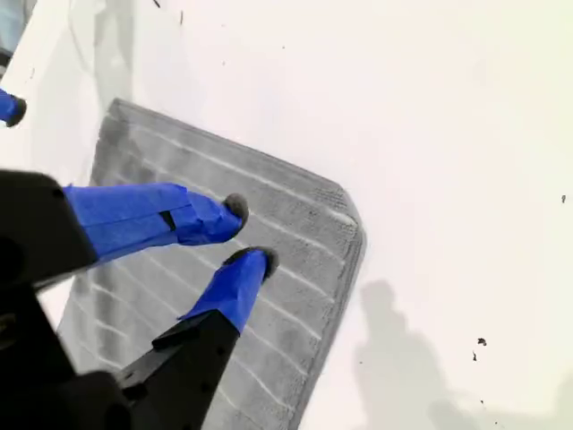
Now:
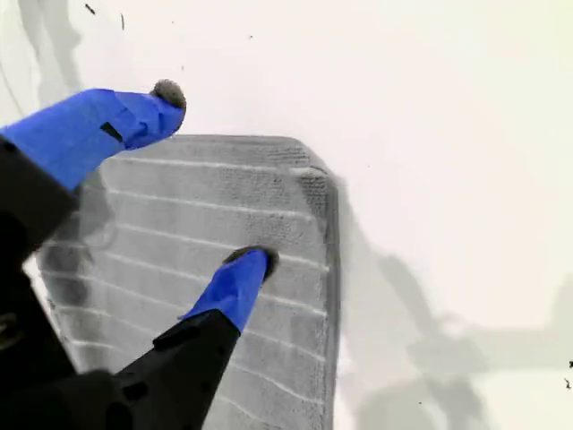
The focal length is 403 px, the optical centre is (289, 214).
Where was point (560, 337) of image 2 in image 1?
[482, 325]
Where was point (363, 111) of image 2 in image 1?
[363, 124]
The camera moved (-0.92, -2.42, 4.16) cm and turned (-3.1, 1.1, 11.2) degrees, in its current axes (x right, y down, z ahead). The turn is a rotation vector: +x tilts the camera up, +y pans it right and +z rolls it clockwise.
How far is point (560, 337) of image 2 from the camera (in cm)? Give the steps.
Same point in image 1: (482, 325)
Lens distortion: small
With the camera's turn undone = (482, 325) rotated by (3.1, -1.1, -11.2) degrees = (486, 263)
Shift in x = 486 - 560 = -74 px
Pixels from centre = 486 - 289 = 197 px
Depth = (focal length · move right - pixels from centre · move ahead) / shift = (403 · (-0.92) - 197 · 4.16) / (-74) = (-370.76 - 819.52) / (-74) = -1190.28 / (-74) = 16.1 cm
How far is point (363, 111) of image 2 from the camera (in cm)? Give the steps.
Same point in image 1: (363, 124)
Lens distortion: small
With the camera's turn undone = (363, 124) rotated by (3.1, -1.1, -11.2) degrees = (335, 89)
Shift in x = 335 - 363 = -28 px
Pixels from centre = 335 - 289 = 46 px
Depth = (focal length · move right - pixels from centre · move ahead) / shift = (403 · (-0.92) - 46 · 4.16) / (-28) = (-370.76 - 191.36) / (-28) = -562.12 / (-28) = 20.1 cm
